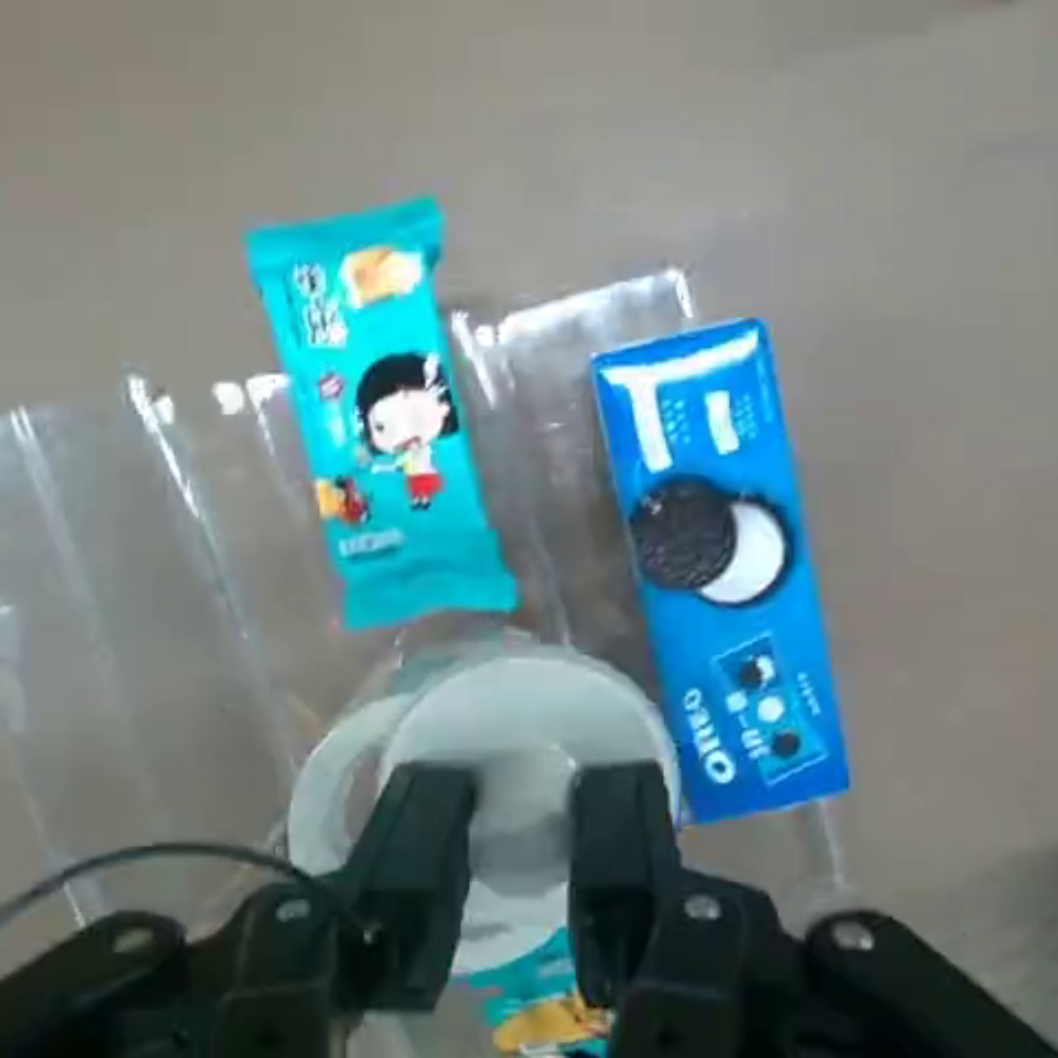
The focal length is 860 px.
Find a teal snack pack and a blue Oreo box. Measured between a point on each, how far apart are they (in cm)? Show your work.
Teal snack pack: pixel (347, 281), depth ≈ 24.0 cm
Blue Oreo box: pixel (691, 402), depth ≈ 28.9 cm
Difference in the image plane ≈ 10.6 cm
Depth difference = 28.9 - 24.0 = 4.9 cm
Total distance = √(difference in the image plane² + depth difference²) = √(10.6² + 4.9²) = 11.7 cm
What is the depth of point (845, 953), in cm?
9.4
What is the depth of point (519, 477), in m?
0.37
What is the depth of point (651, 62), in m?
0.35
